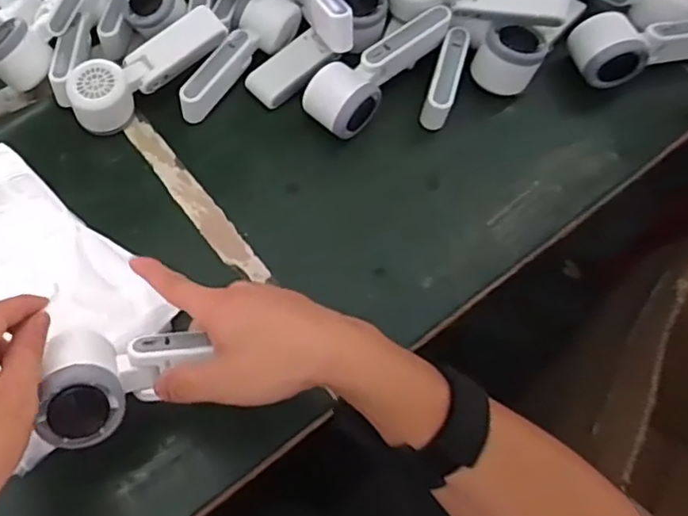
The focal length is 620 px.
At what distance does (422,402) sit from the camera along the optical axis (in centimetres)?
38.7

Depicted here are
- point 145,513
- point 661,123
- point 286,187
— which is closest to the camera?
point 145,513

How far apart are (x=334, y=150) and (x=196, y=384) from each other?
0.30m

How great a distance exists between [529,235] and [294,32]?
305 millimetres

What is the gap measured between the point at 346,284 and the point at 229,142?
7.11 inches

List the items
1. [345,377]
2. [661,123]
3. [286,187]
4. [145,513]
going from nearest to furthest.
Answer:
[345,377], [145,513], [286,187], [661,123]

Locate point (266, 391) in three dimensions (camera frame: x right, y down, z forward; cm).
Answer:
(-4.9, 7.7, 37.8)

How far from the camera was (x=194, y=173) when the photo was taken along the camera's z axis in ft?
1.89

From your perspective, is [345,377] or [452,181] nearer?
[345,377]

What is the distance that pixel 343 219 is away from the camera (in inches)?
22.85

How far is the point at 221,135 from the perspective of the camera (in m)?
0.60

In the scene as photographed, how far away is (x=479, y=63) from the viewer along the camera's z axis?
649 millimetres

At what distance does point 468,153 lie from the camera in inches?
24.78

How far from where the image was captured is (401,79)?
2.148 feet

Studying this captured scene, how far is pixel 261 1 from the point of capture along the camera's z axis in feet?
2.03

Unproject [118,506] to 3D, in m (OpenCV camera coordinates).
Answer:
(-0.181, 0.194, 0.494)

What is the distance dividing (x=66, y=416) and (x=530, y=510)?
0.888ft

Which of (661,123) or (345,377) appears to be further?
(661,123)

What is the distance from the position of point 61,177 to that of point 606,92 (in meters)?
0.55

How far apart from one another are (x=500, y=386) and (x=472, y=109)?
0.55 m

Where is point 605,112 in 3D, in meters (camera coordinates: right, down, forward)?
(0.250, -0.149, 0.669)

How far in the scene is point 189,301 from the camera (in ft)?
1.33

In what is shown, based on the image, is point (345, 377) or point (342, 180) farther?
point (342, 180)
